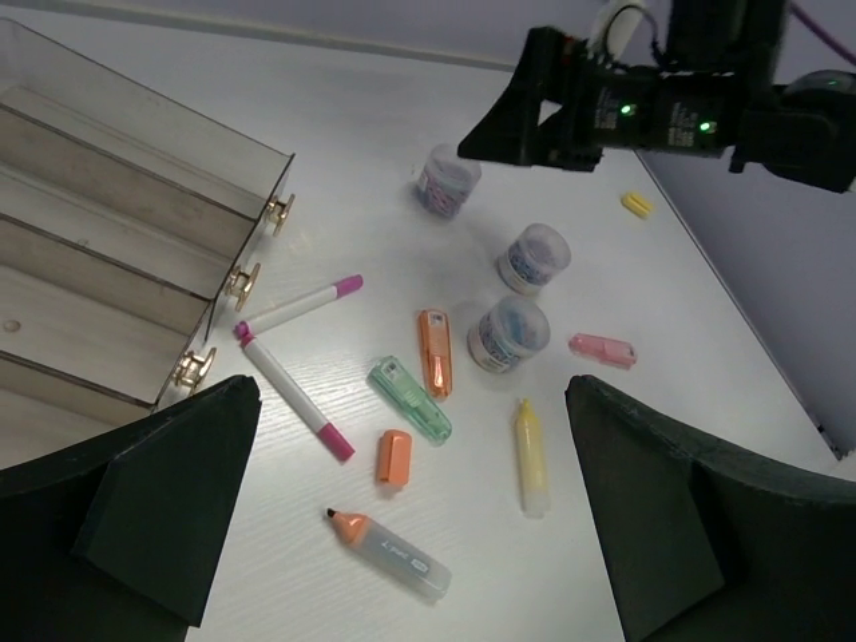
From fingertips to the orange marker near 379,545, what's the distance? [m] Number only.
Answer: 0.259
Relative to the gripper, how far over to the left or right is the orange cap near 396,444? [m]
Answer: left: 0.021
How far does the camera sit from the orange cap near 396,444? [m] Number only.
Answer: 0.407
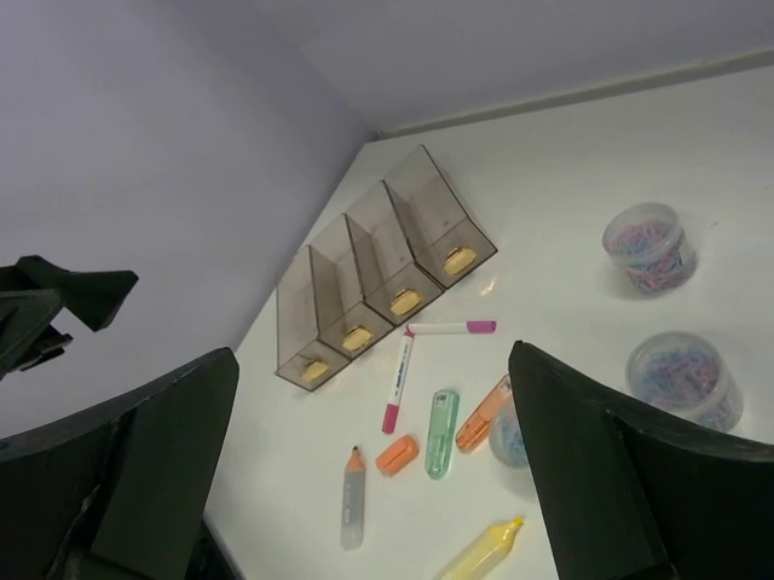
From fingertips to the orange marker near 353,500, what's the distance? [m] Number only.
Answer: 0.390
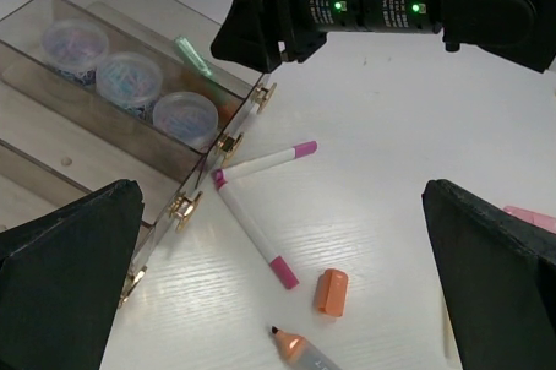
From fingertips to the orange marker near 303,357, what's the distance? [m] Number only.
Answer: 0.293
